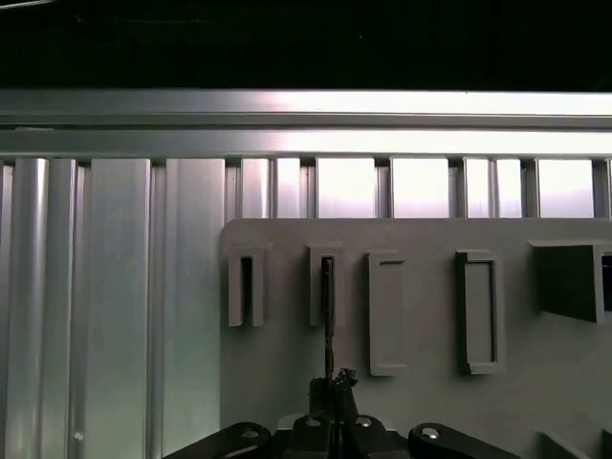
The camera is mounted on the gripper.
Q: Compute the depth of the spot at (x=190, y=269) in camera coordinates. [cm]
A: The camera is 19.6 centimeters from the spot at (x=190, y=269).
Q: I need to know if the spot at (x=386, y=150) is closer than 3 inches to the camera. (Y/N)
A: N.
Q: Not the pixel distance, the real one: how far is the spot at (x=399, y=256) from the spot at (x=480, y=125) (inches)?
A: roughly 3.4 inches
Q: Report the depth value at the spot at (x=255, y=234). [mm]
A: I'd estimate 193 millimeters.
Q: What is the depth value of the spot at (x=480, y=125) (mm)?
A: The depth is 203 millimeters.
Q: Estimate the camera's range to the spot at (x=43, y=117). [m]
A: 0.197 meters.
